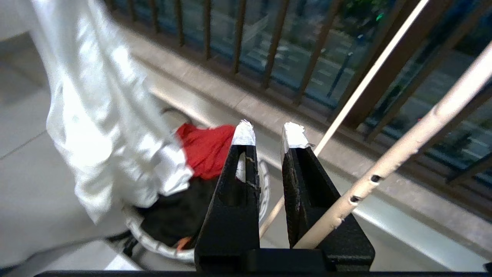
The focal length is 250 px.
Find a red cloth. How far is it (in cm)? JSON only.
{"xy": [205, 142], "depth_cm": 68.5}
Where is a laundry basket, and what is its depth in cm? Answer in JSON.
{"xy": [156, 246], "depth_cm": 55.3}
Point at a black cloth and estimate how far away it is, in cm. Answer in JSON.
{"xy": [175, 216], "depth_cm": 63.6}
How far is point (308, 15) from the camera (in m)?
0.69
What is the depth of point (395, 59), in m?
0.62
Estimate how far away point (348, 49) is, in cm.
69.4
